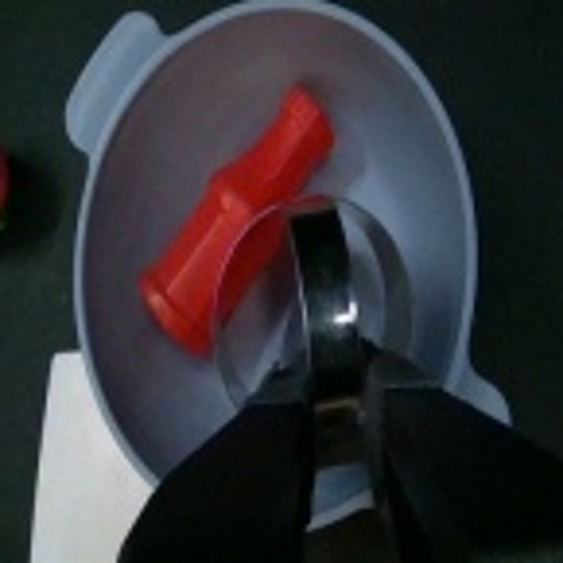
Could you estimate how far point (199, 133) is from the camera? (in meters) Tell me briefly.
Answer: The picture puts point (199, 133) at a depth of 0.21 m.
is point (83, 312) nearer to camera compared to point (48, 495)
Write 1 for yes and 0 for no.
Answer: 1
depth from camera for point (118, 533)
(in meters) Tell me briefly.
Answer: The distance from the camera to point (118, 533) is 0.22 m.
